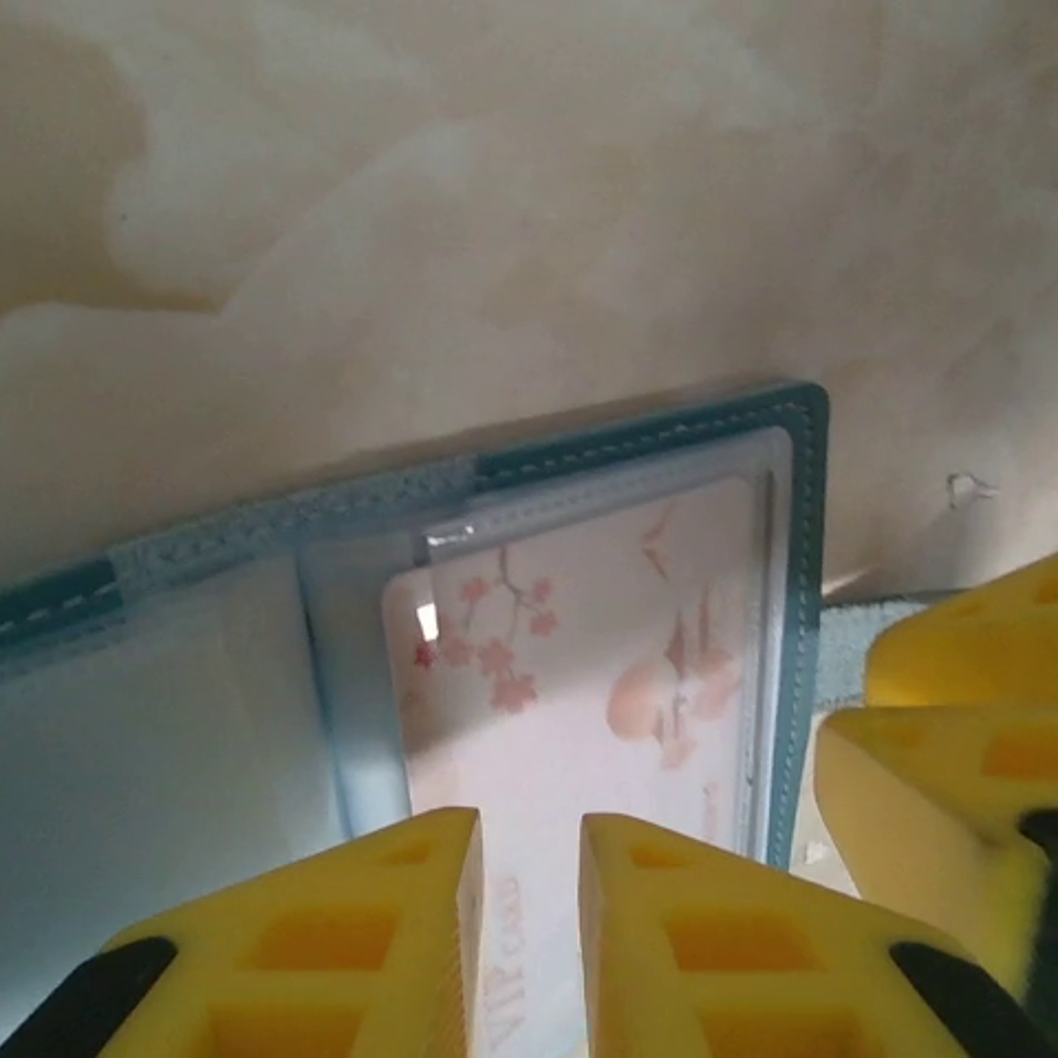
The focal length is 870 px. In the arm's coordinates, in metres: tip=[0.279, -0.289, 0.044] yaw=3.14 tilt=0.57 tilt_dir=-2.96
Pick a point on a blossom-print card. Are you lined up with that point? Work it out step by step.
Blossom-print card: pixel (571, 682)
Going straight down, the gripper lands at: (440, 751)
Gap right in the image ≈ 0.020 m
Gap up in the image ≈ 0.004 m
Image right, in the arm's axes = (cos(yaw), sin(yaw)) = (cos(3.14), sin(3.14)) = (-1.000, 0.002)
Image up, in the arm's axes = (-sin(yaw), cos(yaw)) = (-0.002, -1.000)
Move = gap right × image right + gap up × image up = 0.020 × (-1.000, 0.002) + 0.004 × (-0.002, -1.000) = (-0.020, -0.004) m
New position = tip + move = (0.279, -0.289) + (-0.020, -0.004) = (0.259, -0.293) m
Distance to move = √((-0.020)² + (-0.004)²) = 0.02040 m
Lined up (within 0.02 m)? 0.02040 ≥ 0.02, so no
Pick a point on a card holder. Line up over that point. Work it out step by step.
Card holder: pixel (95, 743)
Going straight down, the gripper lands at: (440, 751)
Gap right in the image ≈ -0.038 m
Gap up in the image ≈ 0.012 m
Image right, in the arm's axes = (cos(yaw), sin(yaw)) = (cos(3.14), sin(3.14)) = (-1.000, 0.002)
Image up, in the arm's axes = (-sin(yaw), cos(yaw)) = (-0.002, -1.000)
Move = gap right × image right + gap up × image up = -0.038 × (-1.000, 0.002) + 0.012 × (-0.002, -1.000) = (0.038, -0.012) m
New position = tip + move = (0.279, -0.289) + (0.038, -0.012) = (0.317, -0.301) m
Distance to move = √(0.038² + (-0.012)²) = 0.040 m
Lined up before the move (within 0.02 m)? 0.040 ≥ 0.02, so no
